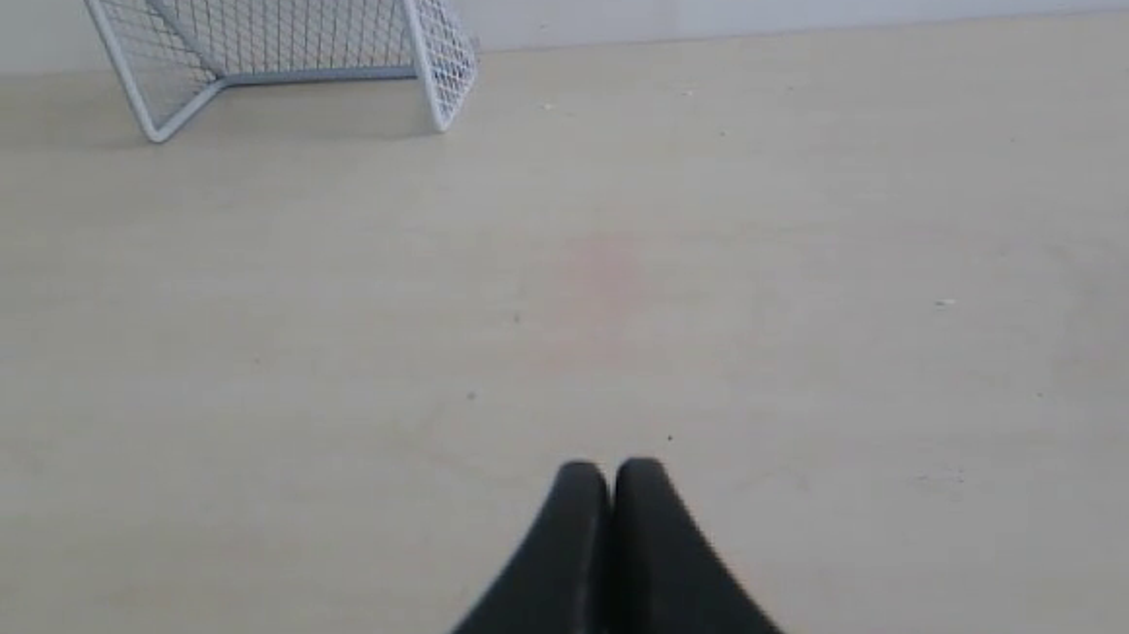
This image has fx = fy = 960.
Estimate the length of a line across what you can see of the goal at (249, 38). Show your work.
Physical size ≈ 21.4 cm
Opposite edges: (106, 49), (460, 23)
Size in the image = √((460 − 106)² + (49 − 23)²) = 355 px
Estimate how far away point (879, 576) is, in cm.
30.4
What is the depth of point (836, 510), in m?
0.326
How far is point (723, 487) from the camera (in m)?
0.340
